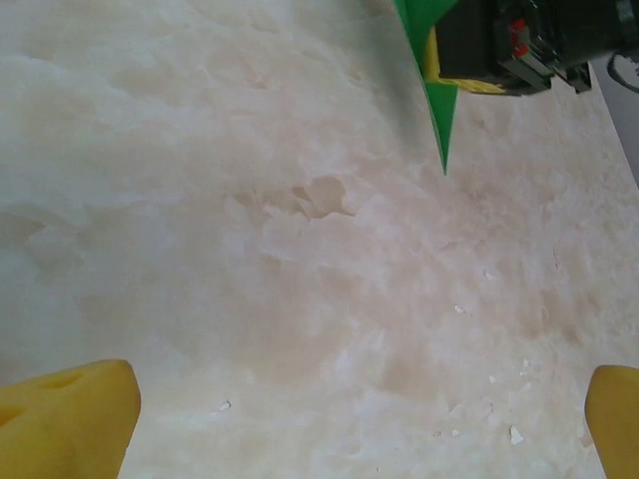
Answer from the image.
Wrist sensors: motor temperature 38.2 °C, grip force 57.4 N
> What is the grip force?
The grip force reads 57.4 N.
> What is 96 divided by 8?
96 divided by 8 is 12.
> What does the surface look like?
It's a pale cream and pinkish surface with a mottled, marble-like pattern and some worn spots.
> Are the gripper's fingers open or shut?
The gripper's fingers are wide open.
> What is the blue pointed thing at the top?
It's green, not blue.
> In this image, is the point seen at (442, 160) less than 110 mm from the tips of the fingers?
no
